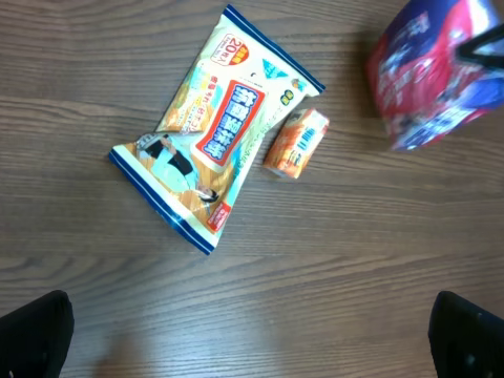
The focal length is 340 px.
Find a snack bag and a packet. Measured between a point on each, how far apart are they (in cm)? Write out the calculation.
Snack bag: pixel (186, 163), depth ≈ 33.5 cm
Packet: pixel (305, 127), depth ≈ 35.9 cm
Gap in the image plane ≈ 12.7 cm
Depth gap = 35.9 - 33.5 = 2.4 cm
Straight-line distance = √(gap in the image plane² + depth gap²) = √(12.7² + 2.4²) = 12.9 cm
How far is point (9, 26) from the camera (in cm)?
32.7
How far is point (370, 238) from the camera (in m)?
0.440
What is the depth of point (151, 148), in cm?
32.2
